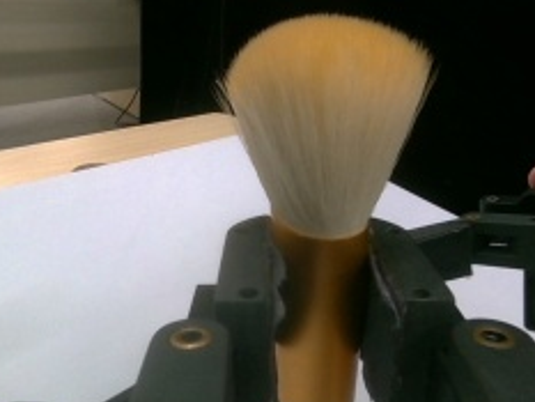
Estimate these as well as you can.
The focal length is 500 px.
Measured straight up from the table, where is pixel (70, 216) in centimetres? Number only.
0
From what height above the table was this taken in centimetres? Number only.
23
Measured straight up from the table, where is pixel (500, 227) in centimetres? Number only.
15
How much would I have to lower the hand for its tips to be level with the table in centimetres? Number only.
16
